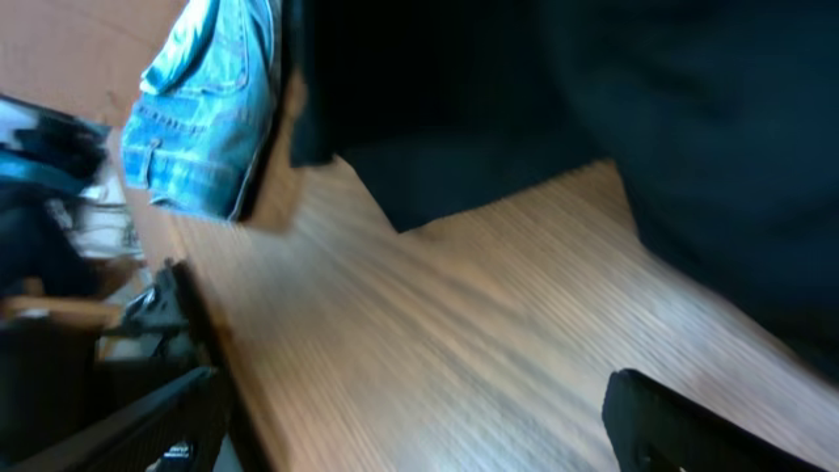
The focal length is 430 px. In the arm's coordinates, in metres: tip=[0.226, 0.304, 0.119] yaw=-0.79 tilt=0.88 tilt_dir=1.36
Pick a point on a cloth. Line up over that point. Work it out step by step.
Cloth: pixel (193, 87)
Going straight down, the gripper lands at: (569, 371)
Gap right in the image ≈ -0.334 m
Gap up in the image ≈ 0.261 m
Image right, in the arm's axes = (cos(yaw), sin(yaw)) = (cos(-0.79), sin(-0.79)) = (0.704, -0.710)
Image up, in the arm's axes = (-sin(yaw), cos(yaw)) = (0.710, 0.704)
Move = gap right × image right + gap up × image up = -0.334 × (0.704, -0.710) + 0.261 × (0.710, 0.704) = (-0.050, 0.421) m
Goal = tip + move = (0.226, 0.304) + (-0.050, 0.421) = (0.176, 0.725) m
Distance to move = √((-0.050)² + 0.421²) = 0.424 m
Lined up to begin with (within 0.02 m)? 0.424 ≥ 0.02, so no
